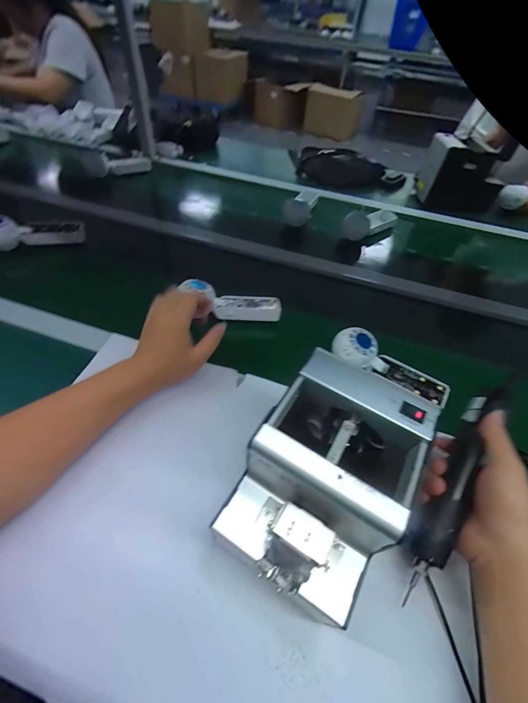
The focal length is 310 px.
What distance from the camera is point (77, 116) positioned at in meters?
1.10

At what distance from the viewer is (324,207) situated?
0.86m

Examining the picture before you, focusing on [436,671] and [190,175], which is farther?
[190,175]

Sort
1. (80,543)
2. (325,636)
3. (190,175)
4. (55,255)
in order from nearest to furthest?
(325,636) < (80,543) < (55,255) < (190,175)

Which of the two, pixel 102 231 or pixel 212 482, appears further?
pixel 102 231

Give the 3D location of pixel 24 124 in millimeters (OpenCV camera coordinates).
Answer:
(-864, -820, 1135)

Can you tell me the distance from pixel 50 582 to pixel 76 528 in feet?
0.15

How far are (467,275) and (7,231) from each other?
4.458 ft

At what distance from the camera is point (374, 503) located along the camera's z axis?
224 millimetres

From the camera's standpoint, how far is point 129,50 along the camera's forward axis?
28.61 inches

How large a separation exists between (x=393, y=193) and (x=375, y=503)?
104.8 cm

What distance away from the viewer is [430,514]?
0.31 m

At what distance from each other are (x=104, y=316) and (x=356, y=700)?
0.90 metres

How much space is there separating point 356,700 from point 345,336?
0.37 meters

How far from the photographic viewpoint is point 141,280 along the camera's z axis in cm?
84.0

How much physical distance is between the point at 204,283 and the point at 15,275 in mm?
466

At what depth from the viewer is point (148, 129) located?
85.8 centimetres

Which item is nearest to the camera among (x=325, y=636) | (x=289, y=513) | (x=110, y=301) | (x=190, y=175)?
(x=289, y=513)

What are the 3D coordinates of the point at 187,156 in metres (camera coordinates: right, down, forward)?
(-0.248, -0.634, 1.020)

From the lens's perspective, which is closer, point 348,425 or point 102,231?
point 348,425

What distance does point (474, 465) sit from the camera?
0.32m

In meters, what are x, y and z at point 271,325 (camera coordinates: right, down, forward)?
(0.013, -0.046, 0.546)

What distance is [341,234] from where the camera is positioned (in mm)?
749
